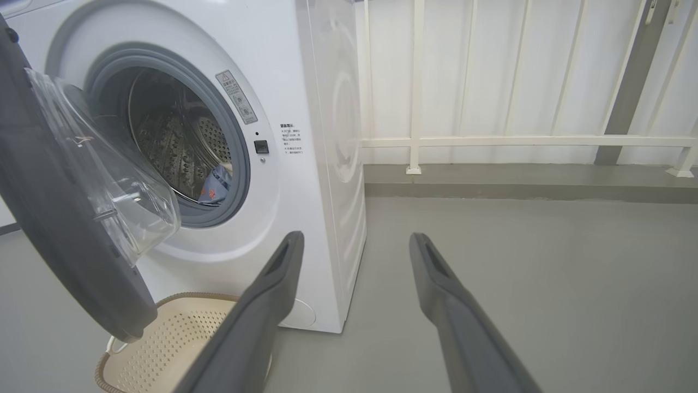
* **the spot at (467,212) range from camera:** 111.1 centimetres
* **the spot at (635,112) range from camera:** 113.2 centimetres
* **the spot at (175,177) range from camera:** 64.4 centimetres
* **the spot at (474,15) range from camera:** 104.3 centimetres
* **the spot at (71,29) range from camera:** 40.3 centimetres
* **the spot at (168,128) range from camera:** 64.1 centimetres
